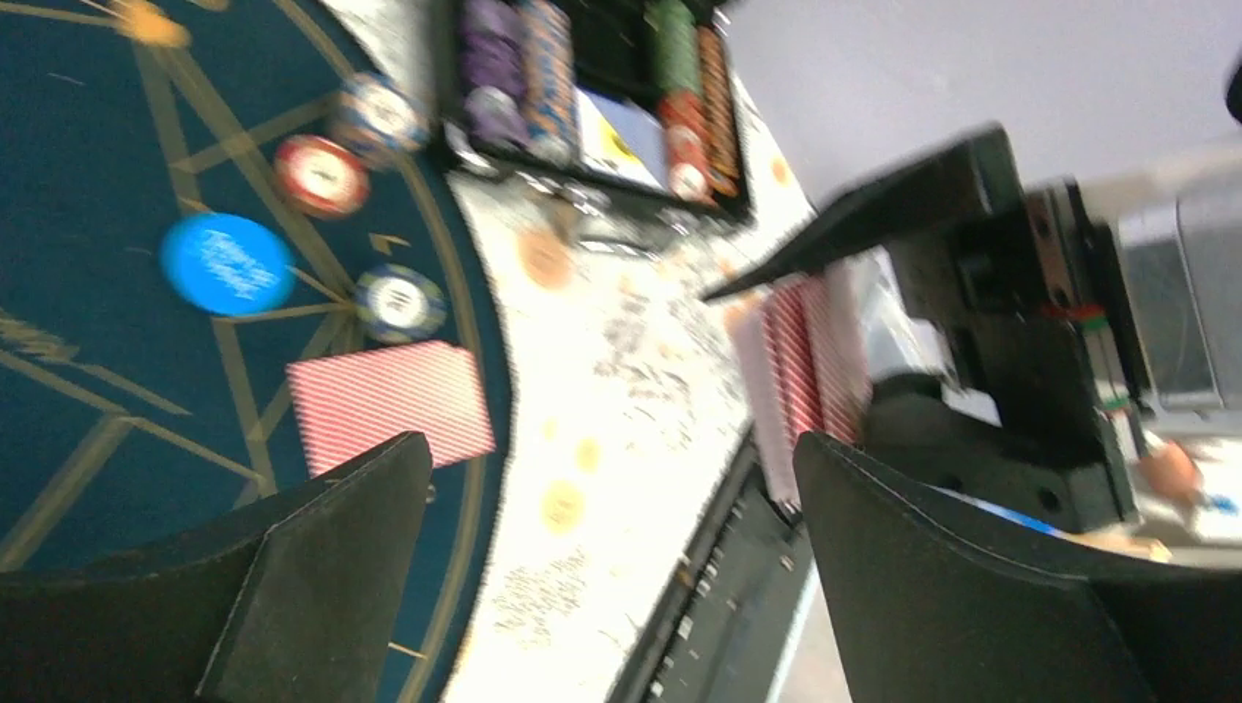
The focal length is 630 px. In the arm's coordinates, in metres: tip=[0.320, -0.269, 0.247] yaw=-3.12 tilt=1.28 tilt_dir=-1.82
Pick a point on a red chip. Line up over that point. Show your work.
Red chip: pixel (321, 175)
Spot straight below the gripper: (309, 495)
Gap right in the picture ≈ -0.023 m
Gap up in the picture ≈ 0.164 m
Picture right, in the arm's axes = (cos(yaw), sin(yaw)) = (cos(-3.12), sin(-3.12)) = (-1.000, -0.022)
Picture up, in the arm's axes = (-sin(yaw), cos(yaw)) = (0.022, -1.000)
Move = gap right × picture right + gap up × picture up = -0.023 × (-1.000, -0.022) + 0.164 × (0.022, -1.000) = (0.027, -0.163) m
Goal = tip + move = (0.320, -0.269) + (0.027, -0.163) = (0.347, -0.432) m
Distance to move = √(0.027² + (-0.163)²) = 0.165 m
Lined up already (within 0.02 m)? 0.165 ≥ 0.02, so no
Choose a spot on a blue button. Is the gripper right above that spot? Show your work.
Blue button: pixel (226, 259)
Spot straight below the gripper: (309, 495)
Gap right in the picture ≈ -0.056 m
Gap up in the picture ≈ 0.107 m
Picture right, in the arm's axes = (cos(yaw), sin(yaw)) = (cos(-3.12), sin(-3.12)) = (-1.000, -0.022)
Picture up, in the arm's axes = (-sin(yaw), cos(yaw)) = (0.022, -1.000)
Move = gap right × picture right + gap up × picture up = -0.056 × (-1.000, -0.022) + 0.107 × (0.022, -1.000) = (0.058, -0.106) m
Goal = tip + move = (0.320, -0.269) + (0.058, -0.106) = (0.378, -0.375) m
Distance to move = √(0.058² + (-0.106)²) = 0.121 m
Lined up (within 0.02 m)? 0.121 ≥ 0.02, so no
